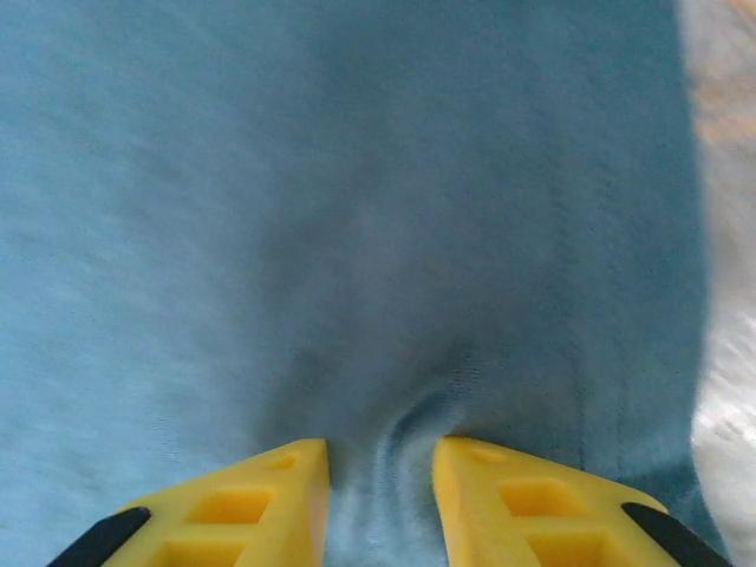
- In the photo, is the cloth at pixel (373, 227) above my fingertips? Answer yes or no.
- yes
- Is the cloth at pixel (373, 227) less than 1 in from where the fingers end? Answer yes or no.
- no
